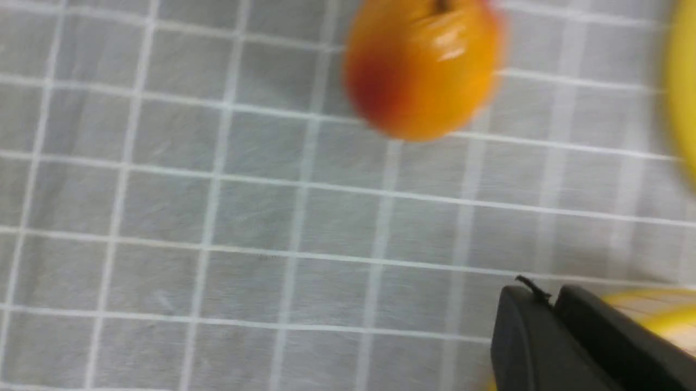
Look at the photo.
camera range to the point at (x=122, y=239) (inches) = 10.5
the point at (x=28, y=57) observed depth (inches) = 10.5
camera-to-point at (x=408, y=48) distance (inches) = 8.1
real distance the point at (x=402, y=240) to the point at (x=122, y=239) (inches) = 6.1
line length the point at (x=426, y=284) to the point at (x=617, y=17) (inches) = 8.0
